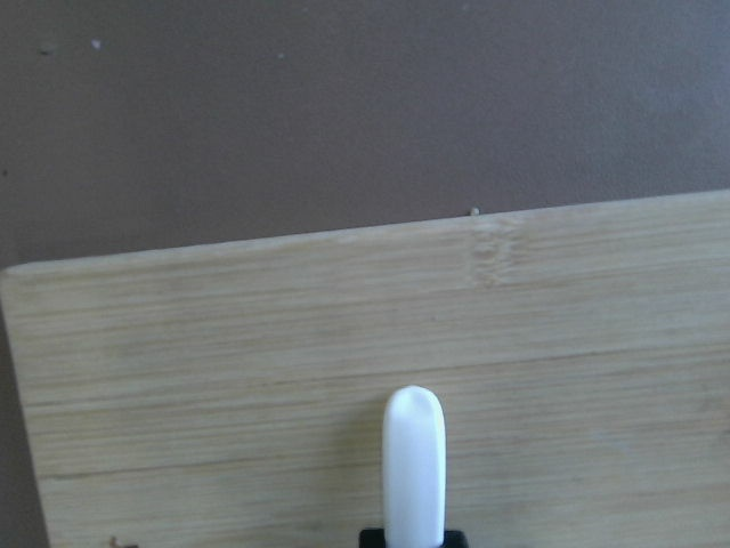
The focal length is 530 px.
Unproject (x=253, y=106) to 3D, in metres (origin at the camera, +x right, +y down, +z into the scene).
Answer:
(-0.034, -0.050, 0.161)

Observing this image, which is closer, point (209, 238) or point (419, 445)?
point (419, 445)

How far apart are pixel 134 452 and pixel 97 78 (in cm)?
11.4

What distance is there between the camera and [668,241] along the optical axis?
14.8cm

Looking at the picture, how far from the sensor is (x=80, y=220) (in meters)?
0.166

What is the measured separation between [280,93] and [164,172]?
43 mm

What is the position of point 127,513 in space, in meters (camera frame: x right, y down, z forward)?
(-0.073, 0.073, 0.160)

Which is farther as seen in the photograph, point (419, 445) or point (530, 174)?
point (530, 174)

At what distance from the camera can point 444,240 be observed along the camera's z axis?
149 millimetres

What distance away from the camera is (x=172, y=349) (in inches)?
6.04

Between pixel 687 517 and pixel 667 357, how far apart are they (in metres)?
0.051

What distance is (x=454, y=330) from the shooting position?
0.151 meters

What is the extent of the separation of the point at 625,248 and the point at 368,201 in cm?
7.5

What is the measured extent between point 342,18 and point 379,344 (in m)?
0.097

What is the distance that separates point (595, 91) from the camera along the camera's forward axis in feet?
0.520

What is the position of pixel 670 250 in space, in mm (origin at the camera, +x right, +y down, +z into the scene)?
(85, -6, 148)

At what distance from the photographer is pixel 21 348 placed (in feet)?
0.507

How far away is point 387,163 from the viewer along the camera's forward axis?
16.2 centimetres

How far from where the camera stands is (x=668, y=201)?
0.484 ft
